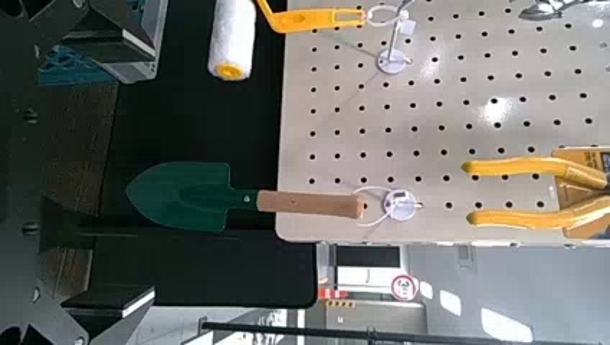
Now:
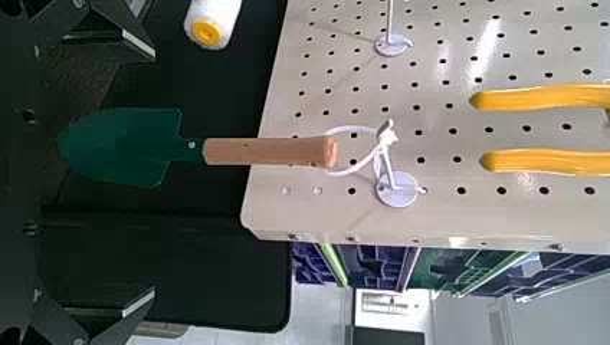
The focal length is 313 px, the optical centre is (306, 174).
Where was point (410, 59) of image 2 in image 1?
[409, 78]
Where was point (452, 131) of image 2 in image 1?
[443, 152]
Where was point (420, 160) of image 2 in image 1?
[418, 178]
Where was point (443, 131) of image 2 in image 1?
[436, 152]
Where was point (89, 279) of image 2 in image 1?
[149, 277]
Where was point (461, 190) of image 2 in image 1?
[448, 205]
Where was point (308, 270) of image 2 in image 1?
hidden
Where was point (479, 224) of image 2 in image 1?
[461, 233]
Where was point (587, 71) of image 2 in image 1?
[552, 96]
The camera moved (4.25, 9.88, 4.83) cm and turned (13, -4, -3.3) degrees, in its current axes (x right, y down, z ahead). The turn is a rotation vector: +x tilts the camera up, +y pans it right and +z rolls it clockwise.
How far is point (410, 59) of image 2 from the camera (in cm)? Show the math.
Match in image 1: (409, 78)
Lens distortion: small
With the camera's turn undone = (409, 78) rotated by (-13, 4, 3.3) degrees = (432, 157)
Parallax in y = 157 - 59 = 98 px
Pixels from centre = 157 - 174 = -17 px
Depth = (focal length × move down - pixels from centre × move ahead) / parallax = (313 × 9.88 - (-17) × 4.83) / 98 = (3092.44 - (-82.11)) / 98 = 3174.55 / 98 = 32.4 cm
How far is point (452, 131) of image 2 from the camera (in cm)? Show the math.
Match in image 1: (443, 152)
Lens distortion: small
With the camera's turn undone = (443, 152) rotated by (-13, 4, 3.3) degrees = (471, 233)
Parallax in y = 233 - 131 = 102 px
Pixels from centre = 233 - 174 = 59 px
Depth = (focal length × move down - pixels from centre × move ahead) / parallax = (313 × 9.88 - 59 × 4.83) / 102 = (3092.44 - 284.97) / 102 = 2807.47 / 102 = 27.5 cm
